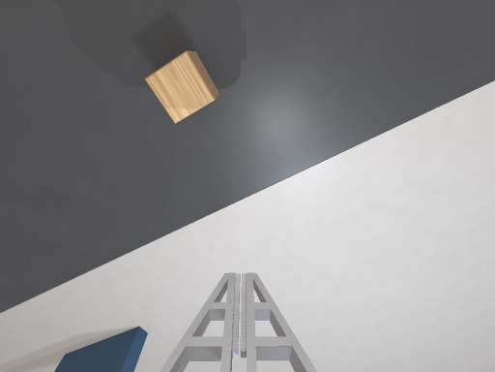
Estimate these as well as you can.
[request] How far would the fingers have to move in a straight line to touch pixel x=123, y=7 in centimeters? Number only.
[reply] 29.3
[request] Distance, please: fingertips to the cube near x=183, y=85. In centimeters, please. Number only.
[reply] 19.8
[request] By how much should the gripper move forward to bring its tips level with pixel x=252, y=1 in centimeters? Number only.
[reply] 22.7
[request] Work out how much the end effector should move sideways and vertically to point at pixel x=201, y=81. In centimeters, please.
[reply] left: 4.1 / up: 6.9
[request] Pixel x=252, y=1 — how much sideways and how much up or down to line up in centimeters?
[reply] right: 1.0 / up: 14.0
